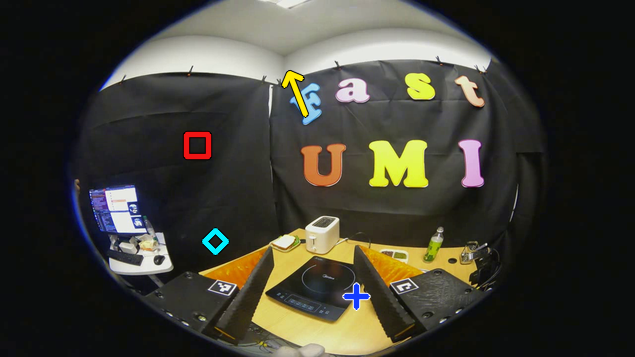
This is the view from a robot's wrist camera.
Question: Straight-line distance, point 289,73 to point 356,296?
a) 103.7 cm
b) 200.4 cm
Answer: b) 200.4 cm

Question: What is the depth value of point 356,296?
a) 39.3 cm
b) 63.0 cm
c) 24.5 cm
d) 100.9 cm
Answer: a) 39.3 cm

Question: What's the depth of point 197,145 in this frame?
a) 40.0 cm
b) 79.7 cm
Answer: b) 79.7 cm

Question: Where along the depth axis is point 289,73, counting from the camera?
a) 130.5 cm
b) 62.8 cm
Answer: a) 130.5 cm

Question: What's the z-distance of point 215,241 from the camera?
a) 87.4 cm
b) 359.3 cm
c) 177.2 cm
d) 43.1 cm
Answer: a) 87.4 cm

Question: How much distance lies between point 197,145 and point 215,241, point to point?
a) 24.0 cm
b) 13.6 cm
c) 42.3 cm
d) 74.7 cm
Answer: d) 74.7 cm

